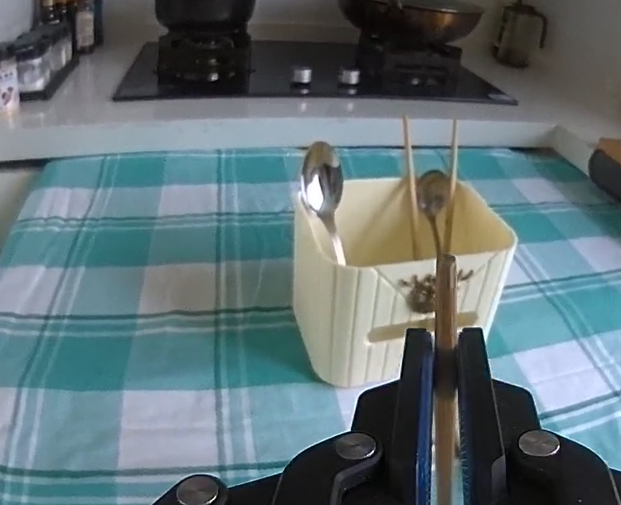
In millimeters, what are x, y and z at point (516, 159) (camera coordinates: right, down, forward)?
(348, -158, 810)

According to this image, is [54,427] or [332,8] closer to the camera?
[54,427]

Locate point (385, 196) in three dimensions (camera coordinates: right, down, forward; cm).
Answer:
(6.8, -5.0, 46.0)

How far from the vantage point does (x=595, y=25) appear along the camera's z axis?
0.958m

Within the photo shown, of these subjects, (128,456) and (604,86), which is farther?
(604,86)

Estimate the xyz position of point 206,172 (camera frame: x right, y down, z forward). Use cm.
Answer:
(-15.1, -11.0, 71.3)

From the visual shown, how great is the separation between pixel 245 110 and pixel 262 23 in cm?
56.4

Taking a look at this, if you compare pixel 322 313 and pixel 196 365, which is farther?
pixel 196 365

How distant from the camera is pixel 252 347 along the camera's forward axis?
0.452 m

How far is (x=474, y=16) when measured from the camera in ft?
3.022

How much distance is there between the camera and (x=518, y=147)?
0.856m

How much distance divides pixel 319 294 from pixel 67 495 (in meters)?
0.249

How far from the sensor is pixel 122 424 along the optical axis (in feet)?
1.218

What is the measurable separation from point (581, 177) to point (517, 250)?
0.316 meters

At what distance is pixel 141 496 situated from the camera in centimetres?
32.3

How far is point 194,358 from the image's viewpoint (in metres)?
0.436

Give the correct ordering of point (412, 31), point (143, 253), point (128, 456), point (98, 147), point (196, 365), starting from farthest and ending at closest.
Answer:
point (412, 31), point (98, 147), point (143, 253), point (196, 365), point (128, 456)

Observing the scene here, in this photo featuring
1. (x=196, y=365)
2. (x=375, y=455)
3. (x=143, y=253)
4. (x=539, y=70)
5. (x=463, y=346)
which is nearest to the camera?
(x=375, y=455)

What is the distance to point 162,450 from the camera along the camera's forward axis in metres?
0.356

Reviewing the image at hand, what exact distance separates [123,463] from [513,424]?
34.1 cm

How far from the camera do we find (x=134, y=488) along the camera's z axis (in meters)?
0.326

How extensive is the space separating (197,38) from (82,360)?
0.705 m

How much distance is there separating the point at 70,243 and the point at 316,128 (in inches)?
15.97
